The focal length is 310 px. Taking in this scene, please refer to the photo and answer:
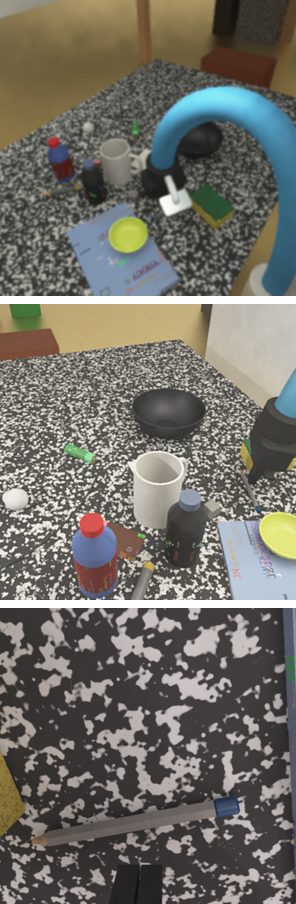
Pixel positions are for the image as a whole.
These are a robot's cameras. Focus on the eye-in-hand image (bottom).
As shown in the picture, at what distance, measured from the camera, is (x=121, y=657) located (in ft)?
0.446

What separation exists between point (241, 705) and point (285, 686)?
0.020 meters

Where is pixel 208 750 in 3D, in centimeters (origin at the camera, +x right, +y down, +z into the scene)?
(2.9, -0.3, 14.6)

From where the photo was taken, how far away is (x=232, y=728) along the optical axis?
0.141 metres

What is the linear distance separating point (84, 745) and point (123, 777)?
25mm

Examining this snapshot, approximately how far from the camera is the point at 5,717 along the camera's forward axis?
0.152 metres

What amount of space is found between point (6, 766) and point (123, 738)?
0.206 feet

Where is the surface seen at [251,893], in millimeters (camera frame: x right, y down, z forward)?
(58, 77, 171)

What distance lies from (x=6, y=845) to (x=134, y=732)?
0.103m

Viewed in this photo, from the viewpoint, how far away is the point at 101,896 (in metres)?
0.183

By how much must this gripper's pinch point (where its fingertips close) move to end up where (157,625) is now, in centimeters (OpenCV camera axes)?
(0.7, -10.7, 0.1)

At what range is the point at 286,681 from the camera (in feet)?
0.430

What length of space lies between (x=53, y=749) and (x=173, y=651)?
0.248 ft

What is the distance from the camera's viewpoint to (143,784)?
0.511ft

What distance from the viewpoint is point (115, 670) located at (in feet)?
0.453

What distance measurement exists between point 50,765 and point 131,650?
0.233ft

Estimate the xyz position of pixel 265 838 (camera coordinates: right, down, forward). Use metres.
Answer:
(0.062, 0.043, 0.159)

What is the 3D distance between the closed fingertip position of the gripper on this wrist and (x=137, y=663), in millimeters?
93

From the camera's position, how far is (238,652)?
130mm

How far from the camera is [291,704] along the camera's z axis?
12.8cm
